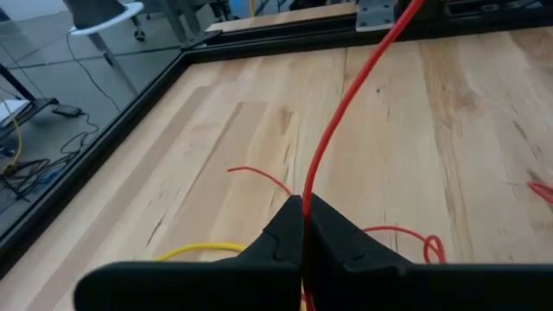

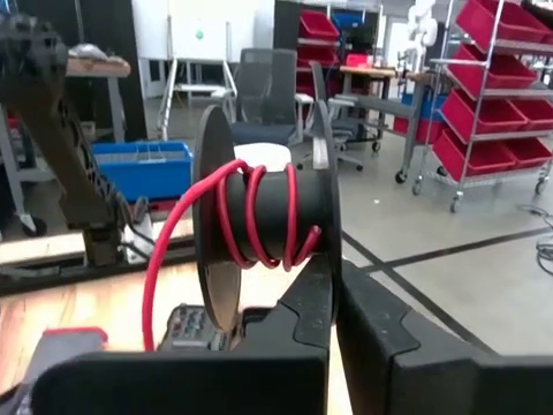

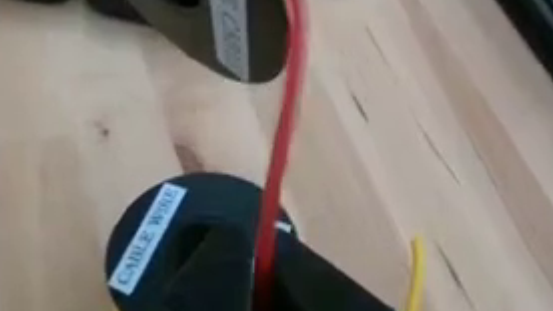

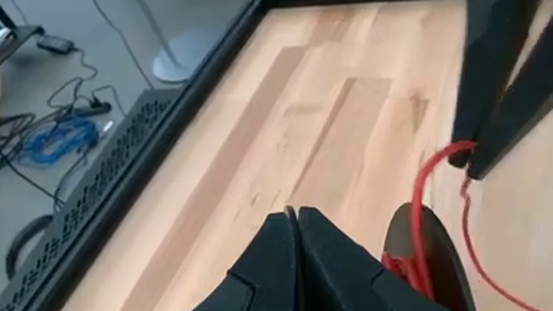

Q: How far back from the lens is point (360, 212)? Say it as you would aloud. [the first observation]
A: twenty-one centimetres
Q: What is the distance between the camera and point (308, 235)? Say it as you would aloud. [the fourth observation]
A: nine centimetres
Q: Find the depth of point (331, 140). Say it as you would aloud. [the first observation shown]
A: twenty-seven centimetres
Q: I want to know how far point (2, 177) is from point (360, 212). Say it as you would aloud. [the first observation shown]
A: two hundred thirty-eight centimetres
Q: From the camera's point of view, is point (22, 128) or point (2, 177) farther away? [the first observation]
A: point (22, 128)
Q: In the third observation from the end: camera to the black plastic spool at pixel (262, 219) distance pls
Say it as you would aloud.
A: twelve centimetres
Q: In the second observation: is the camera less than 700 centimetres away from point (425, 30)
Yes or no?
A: yes
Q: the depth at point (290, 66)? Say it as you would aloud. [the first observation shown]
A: forty centimetres
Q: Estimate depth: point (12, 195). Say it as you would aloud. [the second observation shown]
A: two hundred thirty-seven centimetres
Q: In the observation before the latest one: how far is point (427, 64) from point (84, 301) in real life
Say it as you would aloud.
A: twenty-two centimetres
